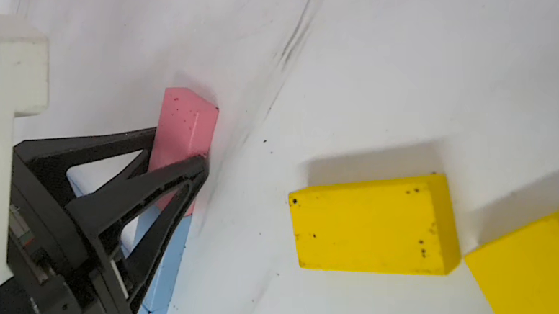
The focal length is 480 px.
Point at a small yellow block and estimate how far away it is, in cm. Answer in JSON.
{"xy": [380, 226], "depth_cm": 17.6}
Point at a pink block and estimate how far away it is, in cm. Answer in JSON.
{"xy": [188, 114], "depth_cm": 24.7}
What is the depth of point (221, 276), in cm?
26.0
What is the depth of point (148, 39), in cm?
29.1
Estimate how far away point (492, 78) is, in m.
0.16
